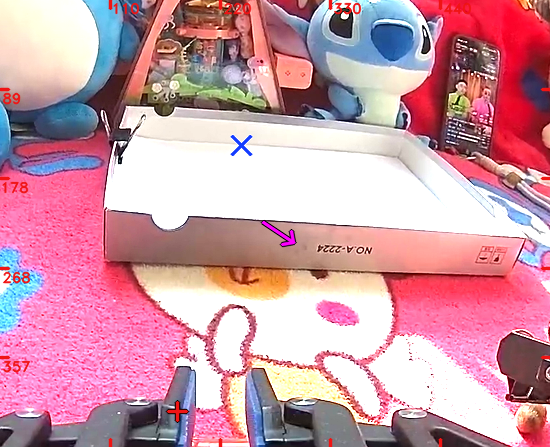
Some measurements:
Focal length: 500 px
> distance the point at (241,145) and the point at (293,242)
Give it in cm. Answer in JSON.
{"answer_cm": 21.9}
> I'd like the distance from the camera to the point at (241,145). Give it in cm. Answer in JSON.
{"answer_cm": 49.9}
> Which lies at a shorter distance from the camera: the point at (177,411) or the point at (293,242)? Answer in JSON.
{"answer": "point at (177,411)"}
